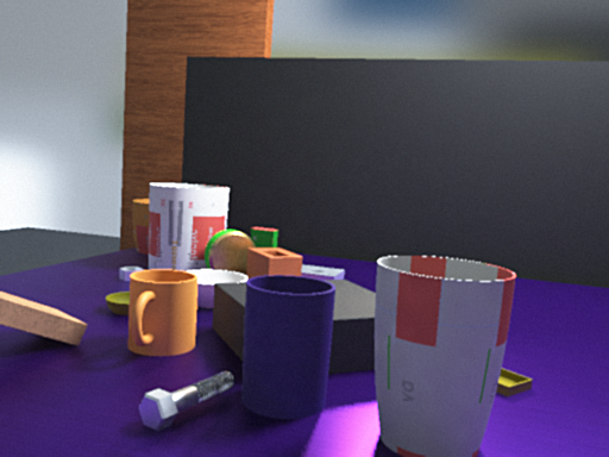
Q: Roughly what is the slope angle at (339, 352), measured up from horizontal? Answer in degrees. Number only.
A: 90
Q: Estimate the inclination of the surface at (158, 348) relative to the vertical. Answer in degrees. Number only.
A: 1
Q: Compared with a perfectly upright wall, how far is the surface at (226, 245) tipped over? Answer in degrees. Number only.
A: 0
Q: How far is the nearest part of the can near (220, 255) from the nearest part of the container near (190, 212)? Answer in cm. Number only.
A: 1.4
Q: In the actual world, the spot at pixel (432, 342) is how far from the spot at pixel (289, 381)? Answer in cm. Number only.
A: 12.8
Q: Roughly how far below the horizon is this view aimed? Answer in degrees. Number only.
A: 6
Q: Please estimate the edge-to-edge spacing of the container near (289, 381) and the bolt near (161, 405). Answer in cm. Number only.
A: 0.8
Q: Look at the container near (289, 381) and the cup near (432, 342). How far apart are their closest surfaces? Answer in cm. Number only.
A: 4.0
